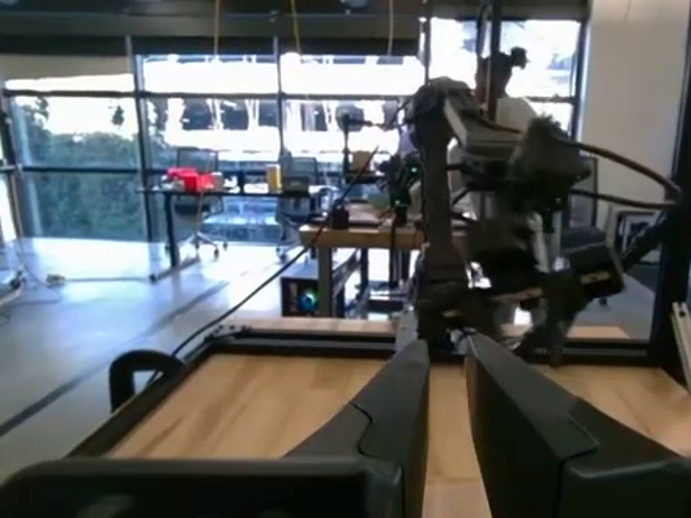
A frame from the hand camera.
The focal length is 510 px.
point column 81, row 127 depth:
456 cm
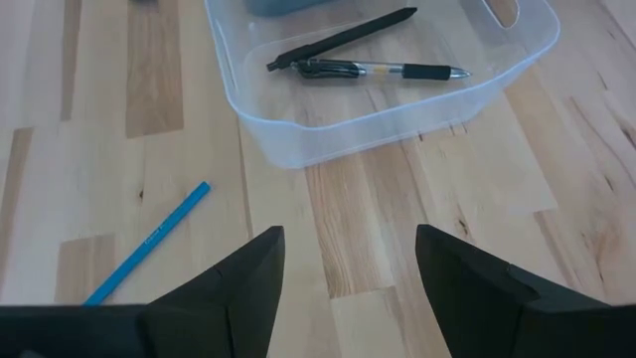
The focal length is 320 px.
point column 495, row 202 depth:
23 cm
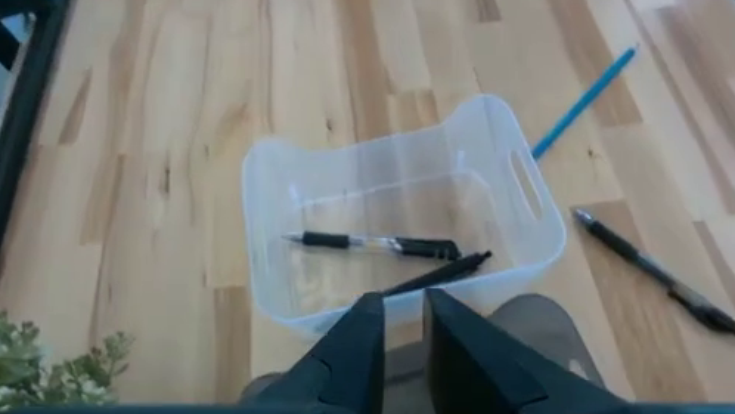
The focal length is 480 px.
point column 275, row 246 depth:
39 cm
